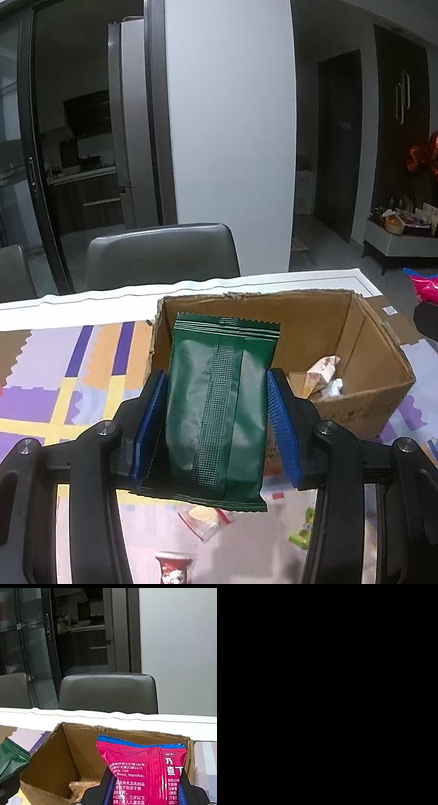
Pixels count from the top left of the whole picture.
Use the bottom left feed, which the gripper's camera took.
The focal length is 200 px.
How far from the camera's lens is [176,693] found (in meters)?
1.38

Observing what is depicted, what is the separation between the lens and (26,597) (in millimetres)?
1496

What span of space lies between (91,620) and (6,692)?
303.3cm

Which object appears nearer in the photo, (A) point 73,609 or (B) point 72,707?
(B) point 72,707

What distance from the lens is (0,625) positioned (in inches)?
66.27

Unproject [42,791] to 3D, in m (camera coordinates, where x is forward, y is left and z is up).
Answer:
(0.217, 0.087, -0.115)

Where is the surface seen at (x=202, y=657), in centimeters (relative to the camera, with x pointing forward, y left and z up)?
(120.8, -62.1, 27.5)

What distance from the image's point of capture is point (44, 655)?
171.1 cm

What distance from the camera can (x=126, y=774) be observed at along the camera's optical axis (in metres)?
0.10

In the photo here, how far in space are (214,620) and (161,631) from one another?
362mm

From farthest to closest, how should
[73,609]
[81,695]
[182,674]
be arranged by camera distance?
1. [73,609]
2. [182,674]
3. [81,695]

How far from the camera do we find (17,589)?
4.825 feet

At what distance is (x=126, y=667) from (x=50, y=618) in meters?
0.76

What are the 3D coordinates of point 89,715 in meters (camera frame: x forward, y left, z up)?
(0.679, 0.064, -0.065)

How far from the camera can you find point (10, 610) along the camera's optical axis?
5.188 feet

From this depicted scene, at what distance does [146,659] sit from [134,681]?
2.317 ft

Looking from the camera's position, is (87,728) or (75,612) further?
(75,612)

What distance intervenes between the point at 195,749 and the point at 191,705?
1012 mm

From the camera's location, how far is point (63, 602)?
11.666 feet

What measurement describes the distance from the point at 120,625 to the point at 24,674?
2.734ft

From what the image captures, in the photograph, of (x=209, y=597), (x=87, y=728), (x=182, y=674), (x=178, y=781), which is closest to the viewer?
(x=178, y=781)

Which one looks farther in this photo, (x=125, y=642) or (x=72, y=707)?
(x=125, y=642)

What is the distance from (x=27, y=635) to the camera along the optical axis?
1654 millimetres
